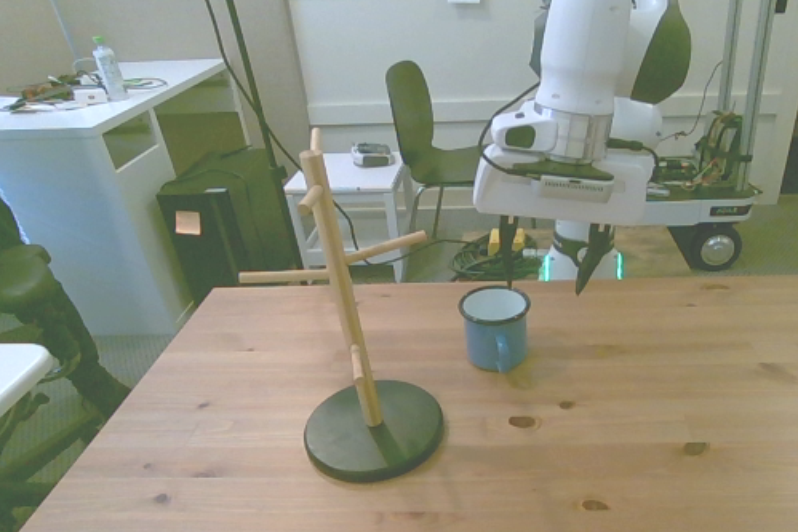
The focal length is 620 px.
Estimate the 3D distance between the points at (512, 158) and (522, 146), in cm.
1.9
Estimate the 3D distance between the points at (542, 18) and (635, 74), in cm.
11.9
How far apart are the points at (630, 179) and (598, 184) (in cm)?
3.6
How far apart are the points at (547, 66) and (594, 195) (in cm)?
15.0
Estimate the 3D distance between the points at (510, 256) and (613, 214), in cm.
12.9
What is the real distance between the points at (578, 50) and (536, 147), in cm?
10.2
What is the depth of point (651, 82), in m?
0.690
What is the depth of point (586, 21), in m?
0.590
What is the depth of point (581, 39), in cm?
59.8
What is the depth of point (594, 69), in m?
0.609
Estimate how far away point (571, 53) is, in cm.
60.6
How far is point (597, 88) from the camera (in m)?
0.624
